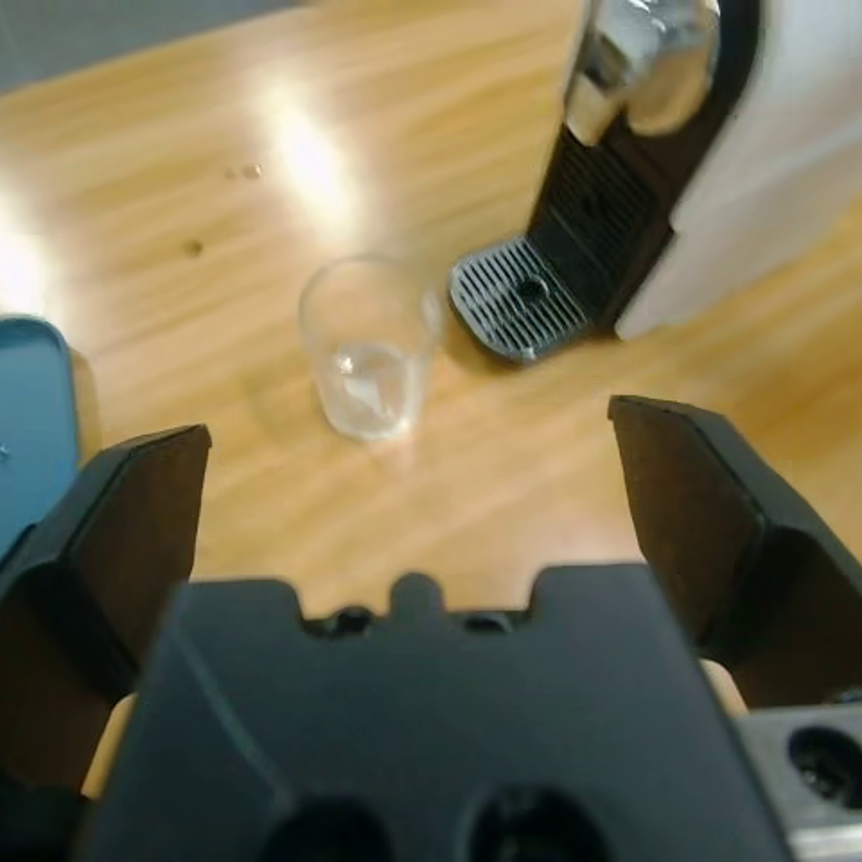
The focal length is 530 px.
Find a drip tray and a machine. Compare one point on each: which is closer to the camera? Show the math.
Drip tray: pixel (507, 295), depth ≈ 34.5 cm
Machine: pixel (726, 124), depth ≈ 21.3 cm
Compare the depths: 21.3 < 34.5
Closer to the camera: machine
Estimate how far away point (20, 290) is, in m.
0.355
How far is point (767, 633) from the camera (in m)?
0.078
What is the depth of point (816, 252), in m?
0.407
